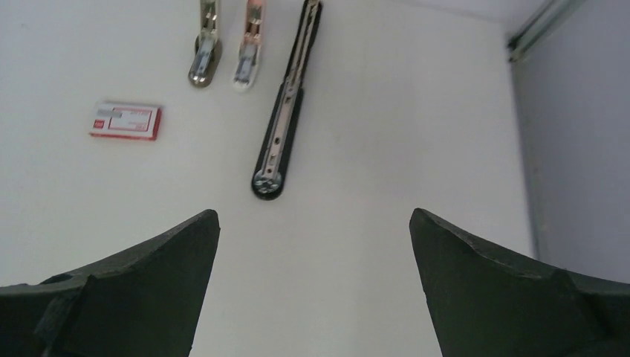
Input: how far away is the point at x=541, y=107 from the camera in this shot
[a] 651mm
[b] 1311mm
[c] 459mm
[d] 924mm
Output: c
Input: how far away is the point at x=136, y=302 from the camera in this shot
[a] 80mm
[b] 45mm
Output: a
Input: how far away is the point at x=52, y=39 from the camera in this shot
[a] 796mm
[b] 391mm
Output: b
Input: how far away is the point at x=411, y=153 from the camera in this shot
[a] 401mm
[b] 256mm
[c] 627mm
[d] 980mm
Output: a
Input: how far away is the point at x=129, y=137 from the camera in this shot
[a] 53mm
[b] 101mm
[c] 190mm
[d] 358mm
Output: d
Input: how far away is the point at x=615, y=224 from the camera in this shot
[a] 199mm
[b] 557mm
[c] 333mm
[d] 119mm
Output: c
